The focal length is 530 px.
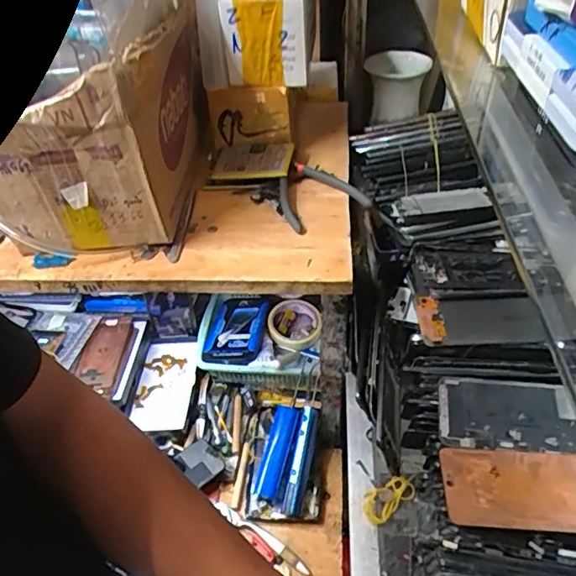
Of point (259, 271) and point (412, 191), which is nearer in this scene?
point (259, 271)

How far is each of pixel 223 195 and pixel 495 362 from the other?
1.149 ft

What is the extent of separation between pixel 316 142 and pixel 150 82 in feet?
0.889

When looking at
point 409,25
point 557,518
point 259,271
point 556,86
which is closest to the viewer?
point 556,86

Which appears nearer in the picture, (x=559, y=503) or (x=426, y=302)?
(x=559, y=503)

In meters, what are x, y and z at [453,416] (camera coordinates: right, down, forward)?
(0.157, 0.122, 0.500)

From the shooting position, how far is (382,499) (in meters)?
0.522

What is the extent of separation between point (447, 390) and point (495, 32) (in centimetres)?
34.6

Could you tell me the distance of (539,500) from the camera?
1.421 feet

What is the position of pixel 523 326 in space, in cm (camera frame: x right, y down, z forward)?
(23.6, 3.8, 52.9)

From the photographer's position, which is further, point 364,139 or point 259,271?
point 364,139

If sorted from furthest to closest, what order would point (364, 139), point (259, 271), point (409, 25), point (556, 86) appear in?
point (409, 25), point (364, 139), point (259, 271), point (556, 86)

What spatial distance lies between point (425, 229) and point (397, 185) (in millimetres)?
92

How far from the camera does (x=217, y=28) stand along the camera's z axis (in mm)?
560

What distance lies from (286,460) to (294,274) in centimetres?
37.7

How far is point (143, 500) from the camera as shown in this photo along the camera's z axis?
372 millimetres

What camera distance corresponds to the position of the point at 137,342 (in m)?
0.889

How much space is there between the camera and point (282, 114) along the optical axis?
0.623m

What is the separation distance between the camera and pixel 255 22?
55.1 centimetres

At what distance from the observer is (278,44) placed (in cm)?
56.8

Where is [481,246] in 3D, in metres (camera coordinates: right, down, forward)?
(0.227, -0.049, 0.618)

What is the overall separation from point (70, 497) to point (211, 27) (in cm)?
47.2

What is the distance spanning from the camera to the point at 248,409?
0.855 m
